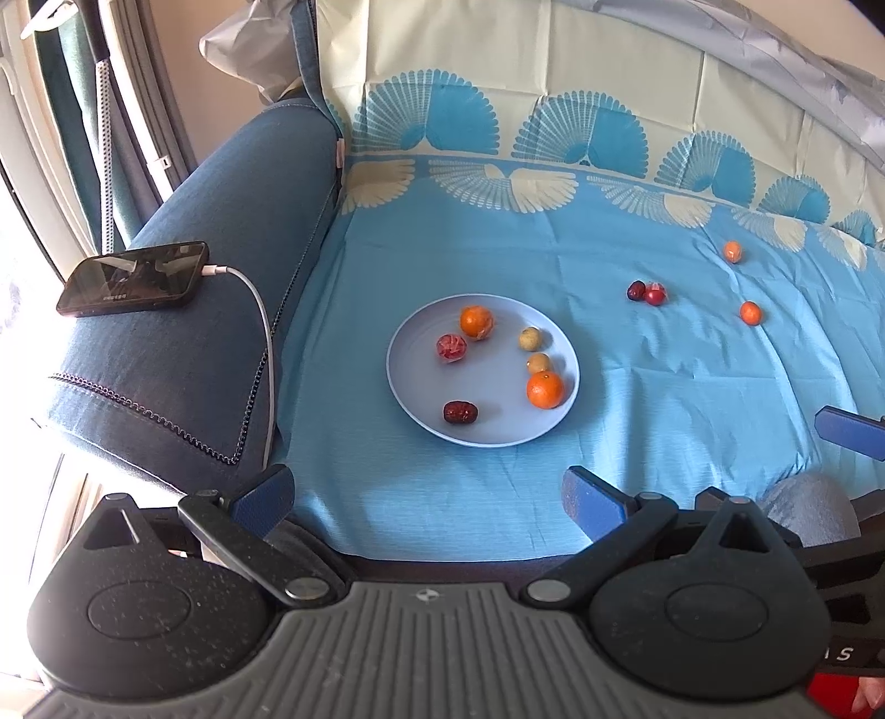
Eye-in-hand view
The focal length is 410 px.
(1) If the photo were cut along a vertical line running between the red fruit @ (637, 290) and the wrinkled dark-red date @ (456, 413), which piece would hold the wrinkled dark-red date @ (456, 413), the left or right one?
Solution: left
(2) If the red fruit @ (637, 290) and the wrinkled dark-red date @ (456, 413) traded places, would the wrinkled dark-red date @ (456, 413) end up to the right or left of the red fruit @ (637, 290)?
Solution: right
